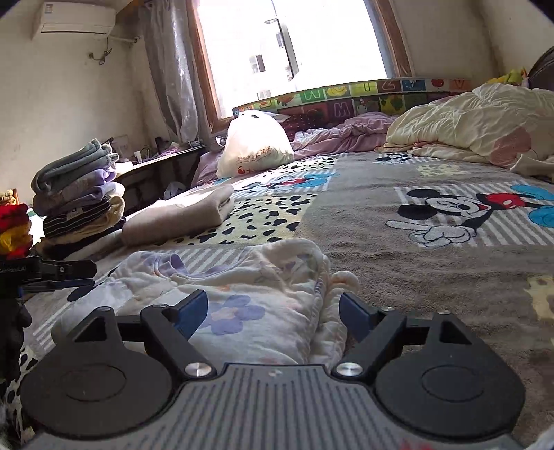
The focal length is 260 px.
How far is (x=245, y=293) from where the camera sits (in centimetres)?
17.6

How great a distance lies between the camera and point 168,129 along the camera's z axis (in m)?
1.953

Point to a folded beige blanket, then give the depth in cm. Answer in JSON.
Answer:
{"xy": [177, 215], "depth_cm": 50.6}

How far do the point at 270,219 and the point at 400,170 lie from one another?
431 millimetres

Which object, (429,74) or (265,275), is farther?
(429,74)

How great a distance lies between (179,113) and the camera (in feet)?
5.893

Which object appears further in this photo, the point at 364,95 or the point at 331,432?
the point at 364,95

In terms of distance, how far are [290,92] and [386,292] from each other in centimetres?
169.0

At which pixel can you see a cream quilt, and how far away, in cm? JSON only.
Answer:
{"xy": [474, 121], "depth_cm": 57.5}

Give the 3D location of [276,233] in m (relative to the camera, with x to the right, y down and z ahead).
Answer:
(0.004, 0.000, 0.419)

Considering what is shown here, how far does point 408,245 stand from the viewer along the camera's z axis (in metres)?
0.293

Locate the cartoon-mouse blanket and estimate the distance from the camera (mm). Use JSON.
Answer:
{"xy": [398, 242], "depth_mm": 307}

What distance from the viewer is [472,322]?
0.507ft

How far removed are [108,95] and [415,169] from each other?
7.787 feet

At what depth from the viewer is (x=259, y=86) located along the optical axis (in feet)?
5.726

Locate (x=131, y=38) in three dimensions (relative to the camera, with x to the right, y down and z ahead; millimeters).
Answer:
(-1419, -1944, 1718)

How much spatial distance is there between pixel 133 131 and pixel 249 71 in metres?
1.182

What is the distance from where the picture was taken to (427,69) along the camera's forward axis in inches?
47.84

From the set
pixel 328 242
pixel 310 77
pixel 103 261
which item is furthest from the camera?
pixel 310 77

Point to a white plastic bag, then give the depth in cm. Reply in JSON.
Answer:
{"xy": [256, 145], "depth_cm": 117.0}

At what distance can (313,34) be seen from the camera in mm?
1447
